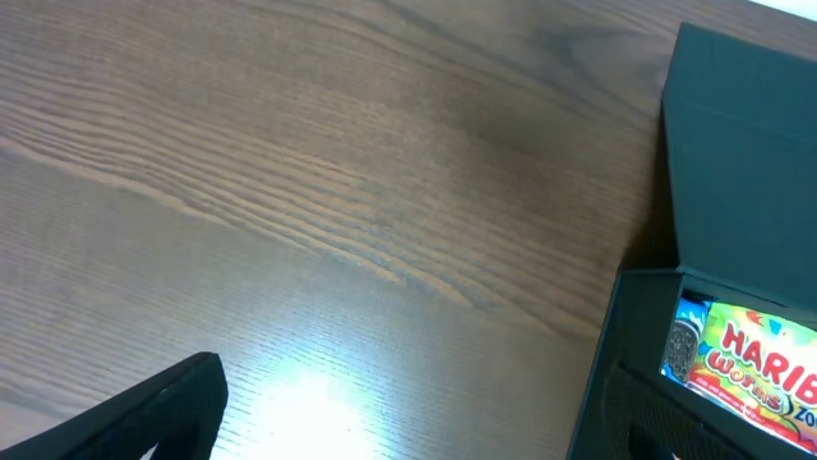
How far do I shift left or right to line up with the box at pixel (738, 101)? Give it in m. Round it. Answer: right: 0.30 meters
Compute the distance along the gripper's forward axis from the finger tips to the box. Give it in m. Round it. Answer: 0.32 meters
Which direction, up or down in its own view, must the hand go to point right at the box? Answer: up
